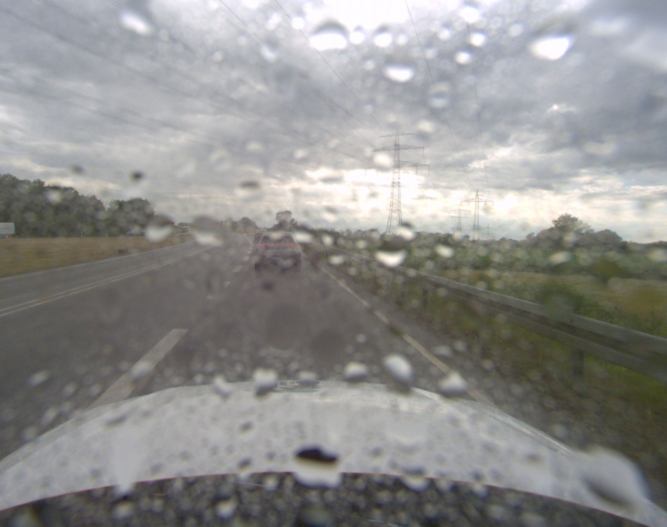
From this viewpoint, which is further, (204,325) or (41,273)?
(41,273)

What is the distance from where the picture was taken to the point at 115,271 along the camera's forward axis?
1532cm

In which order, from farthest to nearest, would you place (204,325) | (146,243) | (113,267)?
1. (146,243)
2. (113,267)
3. (204,325)

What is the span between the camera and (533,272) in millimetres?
43084

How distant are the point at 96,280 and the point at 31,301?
14.2 ft

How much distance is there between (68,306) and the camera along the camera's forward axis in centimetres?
795

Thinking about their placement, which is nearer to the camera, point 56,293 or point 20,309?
point 20,309

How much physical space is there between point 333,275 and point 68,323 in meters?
8.56

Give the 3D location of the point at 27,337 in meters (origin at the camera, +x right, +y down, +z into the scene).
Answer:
(-4.59, 1.11, 5.53)

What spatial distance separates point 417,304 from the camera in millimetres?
8214

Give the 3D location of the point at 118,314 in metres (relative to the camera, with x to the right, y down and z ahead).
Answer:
(-4.12, 0.96, 7.21)

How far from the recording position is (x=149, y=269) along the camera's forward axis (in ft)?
52.1

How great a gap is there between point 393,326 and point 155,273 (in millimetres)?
11081

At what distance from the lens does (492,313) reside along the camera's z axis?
547cm

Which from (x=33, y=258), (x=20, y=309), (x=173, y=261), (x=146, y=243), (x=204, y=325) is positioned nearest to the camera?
(x=204, y=325)

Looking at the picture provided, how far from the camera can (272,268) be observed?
13.7 meters

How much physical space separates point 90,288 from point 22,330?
507 cm

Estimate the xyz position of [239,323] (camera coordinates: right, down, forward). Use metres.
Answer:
(-1.61, 0.98, 6.62)

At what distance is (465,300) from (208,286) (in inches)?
284

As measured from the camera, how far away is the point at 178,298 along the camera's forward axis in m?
9.04

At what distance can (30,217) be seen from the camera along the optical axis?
2746 inches

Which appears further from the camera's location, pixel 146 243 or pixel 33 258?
pixel 146 243

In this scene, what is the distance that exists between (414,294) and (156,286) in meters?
7.03
